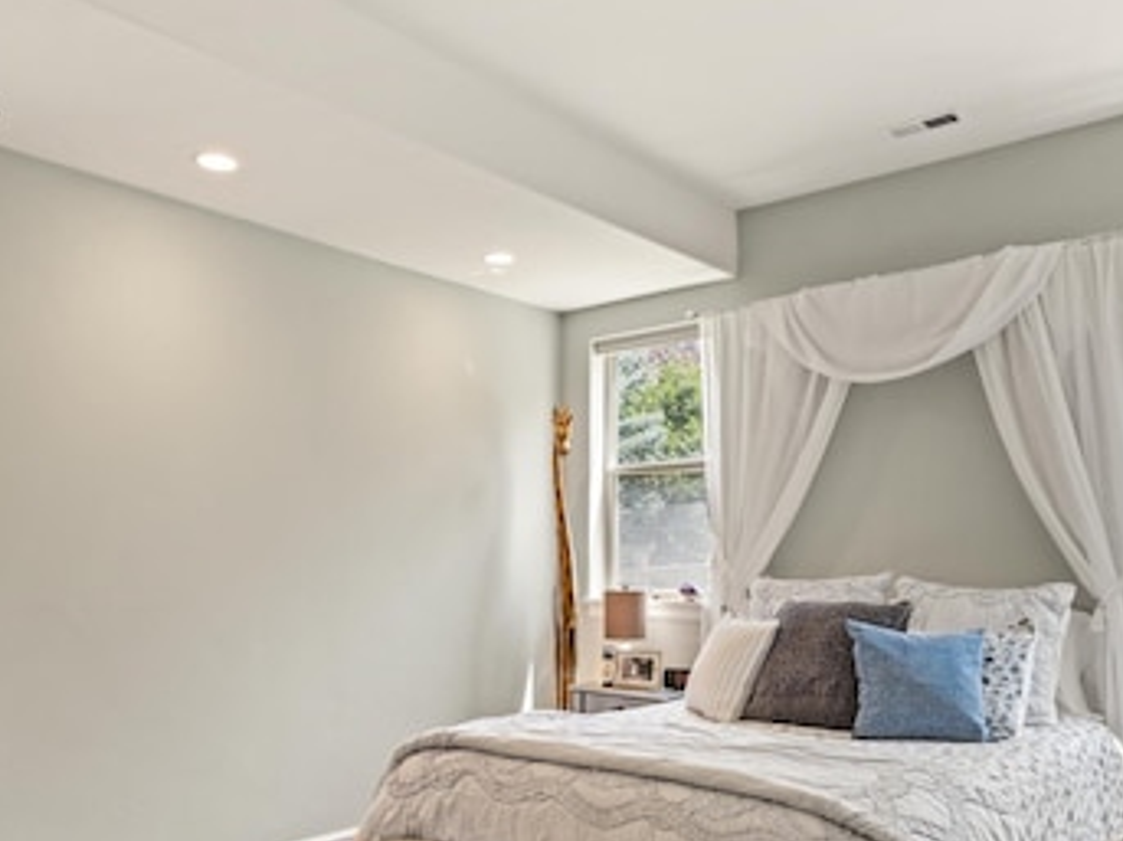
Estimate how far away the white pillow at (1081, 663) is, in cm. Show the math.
Opposite edges: (1084, 611), (1080, 716)
Actual span ~ 35.9 cm
Span in the image = sqrt((1084 - 1080)**2 + (716 - 611)**2) = 105 px
Focal length ~ 1070 px
Depth = focal length * actual span / span in the image = 1070 * 35.9 / 105 = 365.8 cm
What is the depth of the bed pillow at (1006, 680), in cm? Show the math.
Opposite edges: (1011, 623), (1004, 740)
Actual span ~ 35.6 cm
Span in the image = sqrt((1011 - 1004)**2 + (740 - 623)**2) = 117 px
Depth = focal length * actual span / span in the image = 1070 * 35.6 / 117 = 325.6 cm
